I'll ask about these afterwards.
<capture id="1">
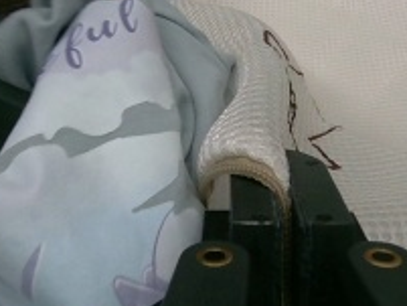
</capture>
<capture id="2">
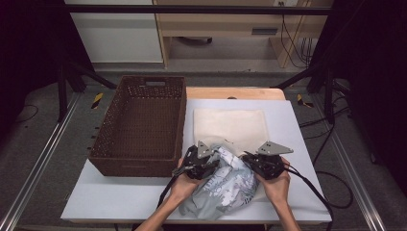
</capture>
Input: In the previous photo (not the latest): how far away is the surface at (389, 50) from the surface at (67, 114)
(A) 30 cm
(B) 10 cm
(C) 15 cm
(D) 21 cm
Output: D
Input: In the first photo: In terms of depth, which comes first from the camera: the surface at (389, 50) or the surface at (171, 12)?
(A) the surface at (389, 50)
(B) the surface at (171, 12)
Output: B
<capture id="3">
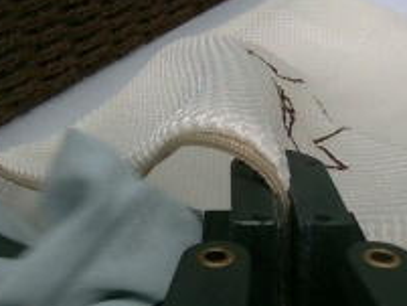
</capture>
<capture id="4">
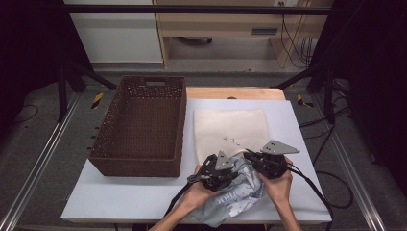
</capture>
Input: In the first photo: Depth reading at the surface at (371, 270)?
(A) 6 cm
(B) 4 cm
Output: A
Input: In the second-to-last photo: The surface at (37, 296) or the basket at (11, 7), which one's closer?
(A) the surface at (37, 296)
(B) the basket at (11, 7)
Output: A
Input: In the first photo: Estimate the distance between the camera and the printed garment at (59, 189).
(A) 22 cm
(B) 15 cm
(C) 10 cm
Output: C
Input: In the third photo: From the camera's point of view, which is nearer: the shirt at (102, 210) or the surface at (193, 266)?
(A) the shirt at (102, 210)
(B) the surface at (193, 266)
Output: B
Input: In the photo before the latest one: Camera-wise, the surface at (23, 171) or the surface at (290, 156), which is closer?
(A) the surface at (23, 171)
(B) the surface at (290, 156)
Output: B
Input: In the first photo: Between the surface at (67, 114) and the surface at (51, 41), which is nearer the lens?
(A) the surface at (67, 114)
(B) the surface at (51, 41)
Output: A
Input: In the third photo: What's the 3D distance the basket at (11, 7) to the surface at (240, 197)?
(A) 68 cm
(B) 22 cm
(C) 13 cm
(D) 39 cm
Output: B
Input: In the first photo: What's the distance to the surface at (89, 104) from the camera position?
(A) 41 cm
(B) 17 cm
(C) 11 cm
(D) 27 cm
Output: C
